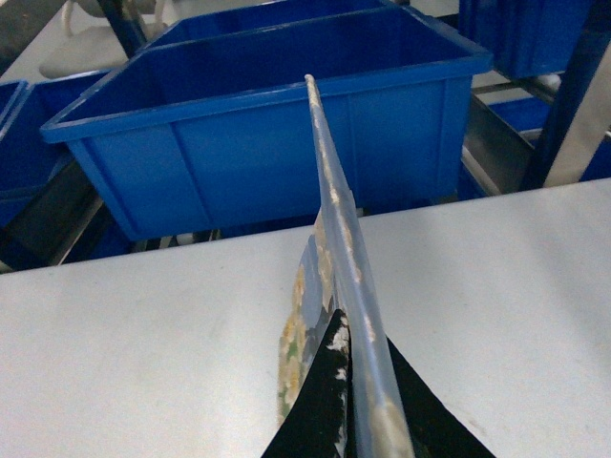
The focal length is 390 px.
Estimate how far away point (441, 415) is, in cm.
6.6
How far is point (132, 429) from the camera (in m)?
0.304
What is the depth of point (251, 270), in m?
0.394
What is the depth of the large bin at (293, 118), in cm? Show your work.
Real span ≈ 43.6 cm
Edges: (72, 151), (469, 93)
Span in pixels = √((469 − 72)² + (151 − 93)²) = 401 px
Distance from the camera = focal length × real span / span in pixels = 390 × 43.6 / 401 = 42.4 cm
